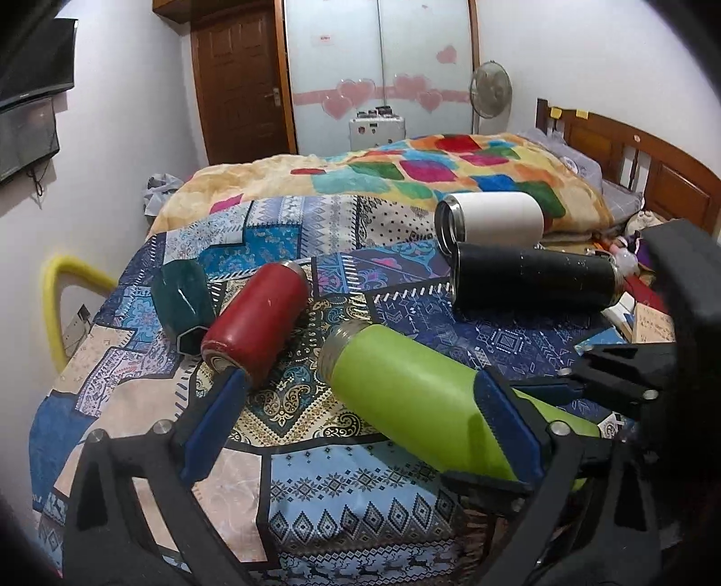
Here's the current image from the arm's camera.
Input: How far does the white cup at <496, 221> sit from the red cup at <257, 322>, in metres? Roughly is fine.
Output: They're about 0.28m apart.
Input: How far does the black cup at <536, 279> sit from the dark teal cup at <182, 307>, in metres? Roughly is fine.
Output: They're about 0.33m apart.
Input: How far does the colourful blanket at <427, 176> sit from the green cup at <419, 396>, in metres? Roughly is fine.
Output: They're about 0.72m apart.
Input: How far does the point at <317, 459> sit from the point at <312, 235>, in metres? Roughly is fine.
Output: They're about 0.43m apart.
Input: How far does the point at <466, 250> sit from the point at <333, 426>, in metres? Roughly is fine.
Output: They're about 0.19m apart.
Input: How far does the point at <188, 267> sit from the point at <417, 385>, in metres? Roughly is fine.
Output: They're about 0.26m apart.
